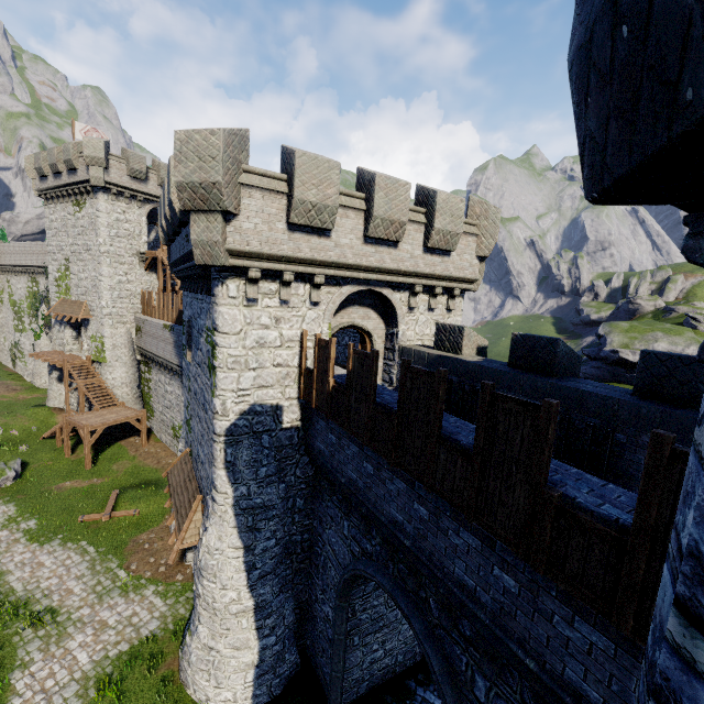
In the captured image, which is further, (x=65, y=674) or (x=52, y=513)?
(x=52, y=513)

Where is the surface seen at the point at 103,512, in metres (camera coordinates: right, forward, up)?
(-14.40, 20.44, -9.29)

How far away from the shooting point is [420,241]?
12406 mm

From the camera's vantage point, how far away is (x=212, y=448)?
1089 cm

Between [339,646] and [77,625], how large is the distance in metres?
10.9

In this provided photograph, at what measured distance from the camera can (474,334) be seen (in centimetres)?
1149

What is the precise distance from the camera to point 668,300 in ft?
209

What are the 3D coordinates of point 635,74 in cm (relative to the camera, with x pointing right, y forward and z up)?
(96, 120, 95)

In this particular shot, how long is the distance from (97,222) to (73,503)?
2072 centimetres

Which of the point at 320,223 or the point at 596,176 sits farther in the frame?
the point at 320,223

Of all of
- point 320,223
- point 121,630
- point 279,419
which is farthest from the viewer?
point 121,630

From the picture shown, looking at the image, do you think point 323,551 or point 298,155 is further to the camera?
point 323,551

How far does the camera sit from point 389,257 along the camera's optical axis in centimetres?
1187

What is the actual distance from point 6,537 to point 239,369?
61.1 ft

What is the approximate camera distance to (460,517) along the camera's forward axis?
19.7 feet

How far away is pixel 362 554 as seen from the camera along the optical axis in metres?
9.70

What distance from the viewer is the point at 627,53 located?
122 centimetres

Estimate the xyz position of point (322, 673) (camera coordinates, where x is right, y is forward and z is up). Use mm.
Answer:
(-1002, 12102, -11062)

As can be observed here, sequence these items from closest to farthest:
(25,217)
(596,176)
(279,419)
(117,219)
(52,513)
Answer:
(596,176) < (279,419) < (52,513) < (117,219) < (25,217)

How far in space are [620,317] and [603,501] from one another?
7388 cm

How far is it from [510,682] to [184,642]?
1139 centimetres

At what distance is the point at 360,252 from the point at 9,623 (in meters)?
19.4

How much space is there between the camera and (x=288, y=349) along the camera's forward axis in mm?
11094
